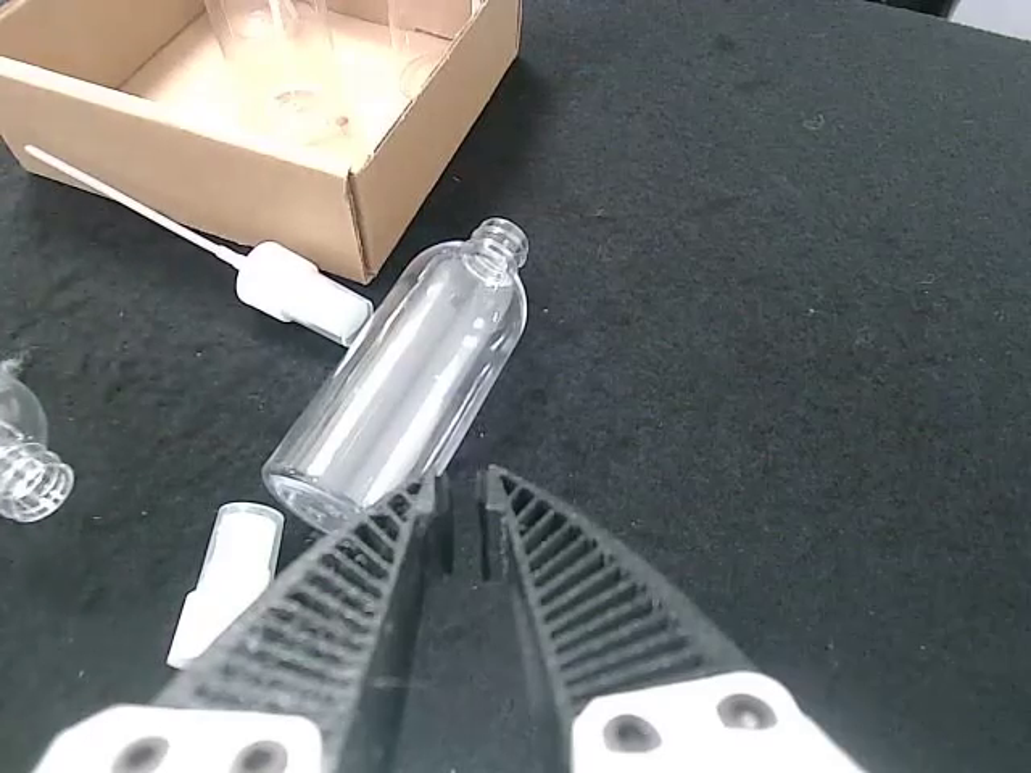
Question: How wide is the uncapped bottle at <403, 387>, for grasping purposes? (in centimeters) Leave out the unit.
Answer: 4.1

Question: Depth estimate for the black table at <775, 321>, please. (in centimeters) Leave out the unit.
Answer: 24.8

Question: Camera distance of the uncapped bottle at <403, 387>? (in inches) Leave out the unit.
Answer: 7.7

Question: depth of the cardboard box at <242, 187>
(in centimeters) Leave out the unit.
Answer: 23.6

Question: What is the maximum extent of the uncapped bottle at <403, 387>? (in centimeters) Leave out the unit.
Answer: 10.9

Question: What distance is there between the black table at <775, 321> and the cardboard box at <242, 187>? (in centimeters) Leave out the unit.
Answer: 18.1

